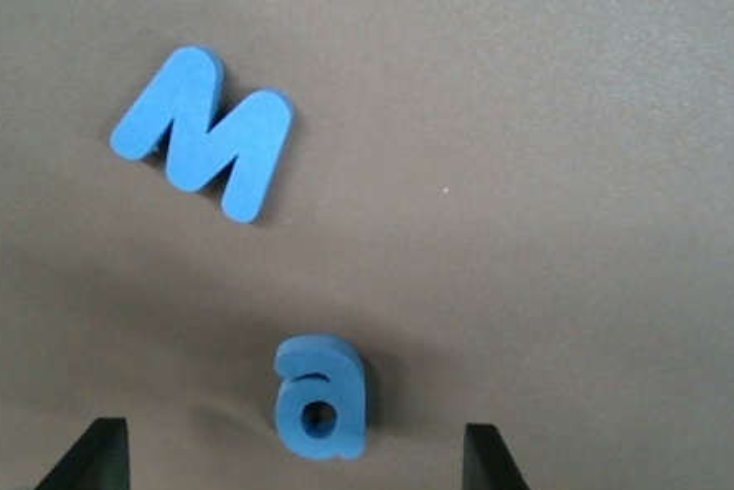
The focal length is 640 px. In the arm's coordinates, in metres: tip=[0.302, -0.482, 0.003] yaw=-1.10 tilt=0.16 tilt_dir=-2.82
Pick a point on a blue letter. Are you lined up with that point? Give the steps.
Blue letter: at (178, 99)
Where the gripper would land: (298, 447)
Gap right in the picture ≈ -0.024 m
Gap up in the picture ≈ 0.092 m
Picture right, in the arm's axes = (cos(yaw), sin(yaw)) = (cos(-1.10), sin(-1.10)) = (0.454, -0.891)
Picture up, in the arm's axes = (-sin(yaw), cos(yaw)) = (0.891, 0.454)
Move = gap right × picture right + gap up × picture up = -0.024 × (0.454, -0.891) + 0.092 × (0.891, 0.454) = (0.071, 0.063) m
Target = tip + move = (0.302, -0.482) + (0.071, 0.063) = (0.373, -0.419) m
Distance to move = √(0.071² + 0.063²) = 0.095 m
Lined up (within 0.02 m)? 0.095 ≥ 0.02, so no
